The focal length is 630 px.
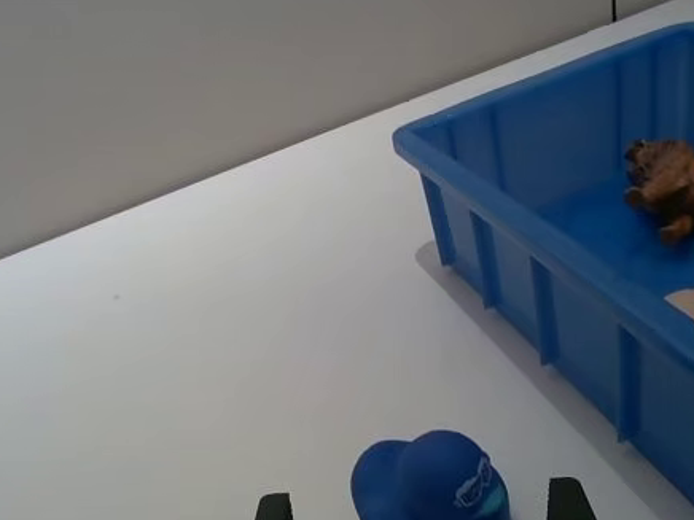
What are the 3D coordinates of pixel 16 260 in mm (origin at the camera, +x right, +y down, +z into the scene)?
(-236, 1, 463)

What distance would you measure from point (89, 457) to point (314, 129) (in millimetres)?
347

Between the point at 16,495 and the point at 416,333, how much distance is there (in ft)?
0.590

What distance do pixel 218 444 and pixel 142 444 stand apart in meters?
0.036

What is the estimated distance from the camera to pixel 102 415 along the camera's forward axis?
0.288 meters

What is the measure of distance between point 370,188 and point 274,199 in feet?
0.224

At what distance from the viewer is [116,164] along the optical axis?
0.498m

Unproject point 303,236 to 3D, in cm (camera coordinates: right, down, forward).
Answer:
(-2.6, -1.4, 38.6)

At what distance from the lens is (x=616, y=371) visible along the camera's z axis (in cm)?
18.1

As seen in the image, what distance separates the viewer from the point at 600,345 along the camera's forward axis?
0.638 feet

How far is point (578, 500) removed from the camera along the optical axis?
0.161 meters

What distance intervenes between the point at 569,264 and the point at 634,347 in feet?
0.102

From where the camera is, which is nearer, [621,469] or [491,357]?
[621,469]

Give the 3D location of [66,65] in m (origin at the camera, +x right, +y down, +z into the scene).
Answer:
(-0.197, -0.136, 0.459)

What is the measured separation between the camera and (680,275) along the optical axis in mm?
256

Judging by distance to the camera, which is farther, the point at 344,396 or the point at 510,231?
the point at 344,396

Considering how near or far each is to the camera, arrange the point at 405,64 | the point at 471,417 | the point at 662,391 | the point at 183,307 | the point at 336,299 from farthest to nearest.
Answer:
the point at 405,64, the point at 183,307, the point at 336,299, the point at 471,417, the point at 662,391

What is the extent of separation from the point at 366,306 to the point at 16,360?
194mm

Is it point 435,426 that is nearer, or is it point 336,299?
point 435,426

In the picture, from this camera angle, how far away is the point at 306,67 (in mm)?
519

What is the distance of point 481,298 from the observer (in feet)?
0.960

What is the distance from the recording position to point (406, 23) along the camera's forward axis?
53.4cm

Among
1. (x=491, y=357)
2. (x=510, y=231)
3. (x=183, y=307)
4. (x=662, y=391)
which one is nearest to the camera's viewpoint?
(x=662, y=391)
